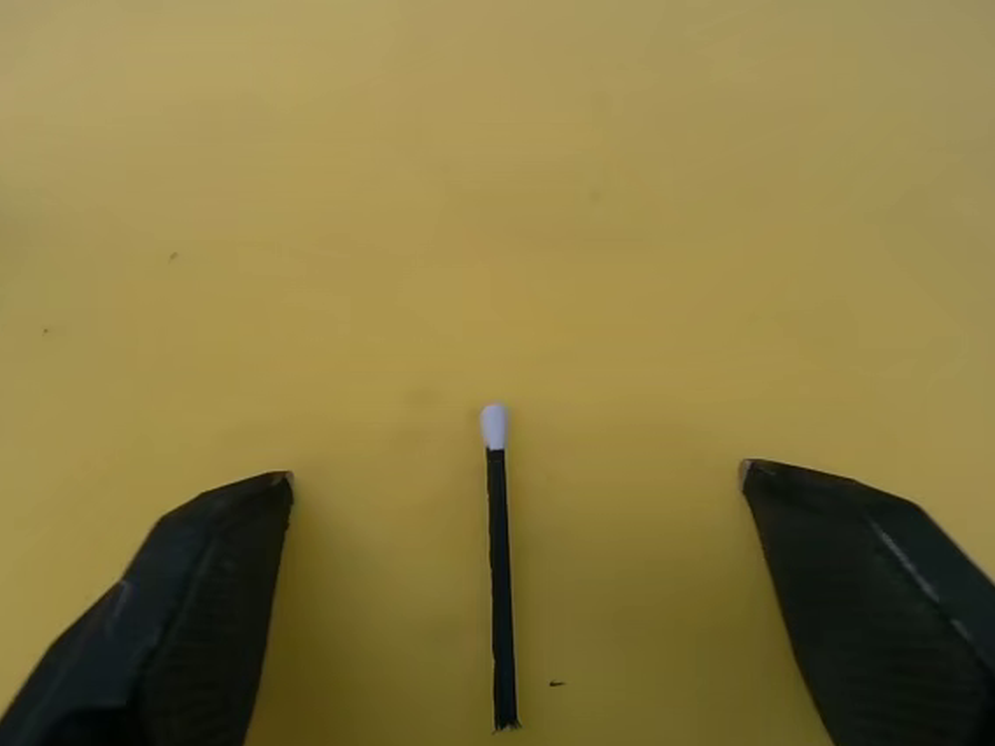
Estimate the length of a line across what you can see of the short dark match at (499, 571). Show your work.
Physical span ≈ 4.6 cm
Edge pixels: (493, 405), (506, 729)
Apparent span = √((506 − 493)² + (729 − 405)²) = 324 px
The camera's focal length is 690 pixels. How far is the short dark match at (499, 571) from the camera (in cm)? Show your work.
Distance from the camera = focal length × physical span ÷ apparent span = 690 × 4.6 ÷ 324 = 9.8 cm
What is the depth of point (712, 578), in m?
0.099
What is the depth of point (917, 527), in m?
0.071
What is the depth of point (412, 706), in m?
0.091
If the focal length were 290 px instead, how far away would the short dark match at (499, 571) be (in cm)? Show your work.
Distance from the camera = focal length × physical span ÷ apparent span = 290 × 4.6 ÷ 324 = 4.1 cm
